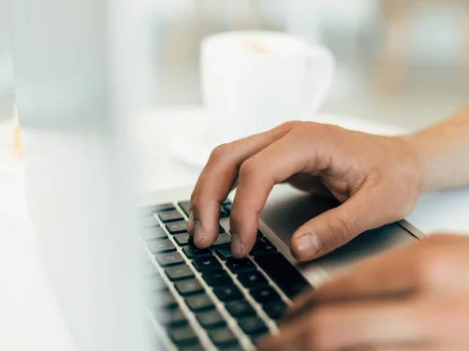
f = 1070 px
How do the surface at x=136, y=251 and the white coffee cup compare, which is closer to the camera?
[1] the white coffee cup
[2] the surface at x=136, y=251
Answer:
2
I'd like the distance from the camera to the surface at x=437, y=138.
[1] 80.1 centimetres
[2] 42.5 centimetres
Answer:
1
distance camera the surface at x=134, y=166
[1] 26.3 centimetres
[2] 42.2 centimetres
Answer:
2
